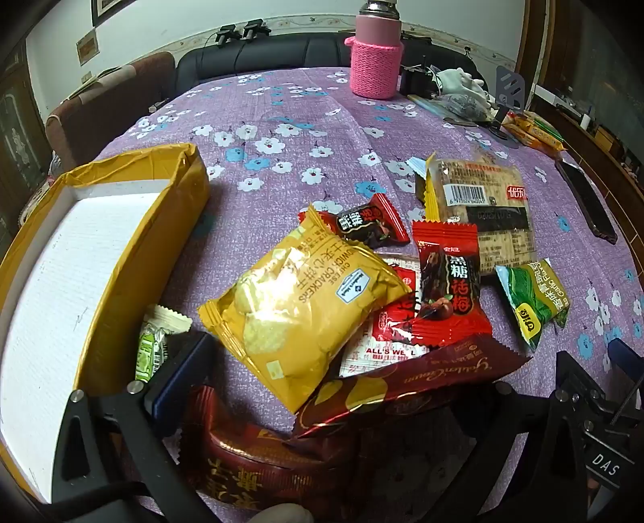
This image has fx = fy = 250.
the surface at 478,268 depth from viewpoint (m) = 0.10
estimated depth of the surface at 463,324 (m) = 0.09
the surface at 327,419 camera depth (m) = 0.07
